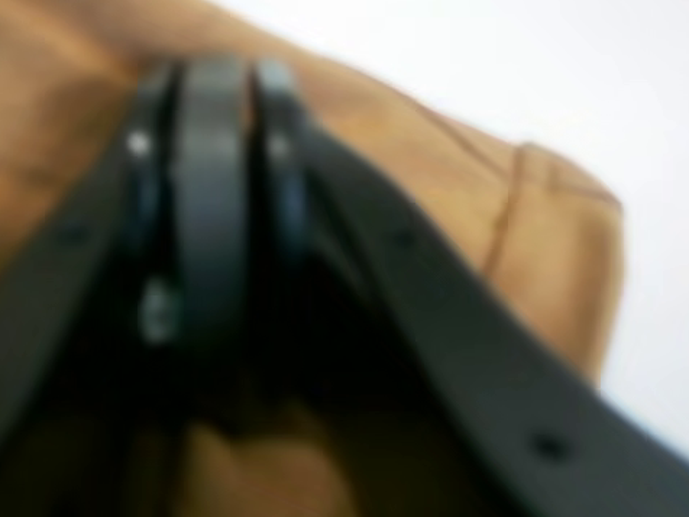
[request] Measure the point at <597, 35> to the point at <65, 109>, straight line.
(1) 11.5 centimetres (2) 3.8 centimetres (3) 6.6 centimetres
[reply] (1)
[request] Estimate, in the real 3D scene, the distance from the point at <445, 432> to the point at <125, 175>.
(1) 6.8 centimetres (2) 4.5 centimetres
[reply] (2)
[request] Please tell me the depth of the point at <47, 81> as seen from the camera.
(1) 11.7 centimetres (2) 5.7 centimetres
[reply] (1)
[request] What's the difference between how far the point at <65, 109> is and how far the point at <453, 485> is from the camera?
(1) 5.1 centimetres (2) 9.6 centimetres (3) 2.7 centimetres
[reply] (1)
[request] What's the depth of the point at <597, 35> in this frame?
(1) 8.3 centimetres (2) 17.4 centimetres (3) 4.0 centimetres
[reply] (2)
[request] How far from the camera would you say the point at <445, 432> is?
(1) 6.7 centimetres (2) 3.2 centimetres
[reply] (1)
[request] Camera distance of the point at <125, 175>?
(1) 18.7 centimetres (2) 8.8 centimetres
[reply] (2)
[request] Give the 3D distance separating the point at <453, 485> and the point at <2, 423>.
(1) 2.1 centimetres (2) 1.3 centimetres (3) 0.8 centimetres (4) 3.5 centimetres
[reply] (4)
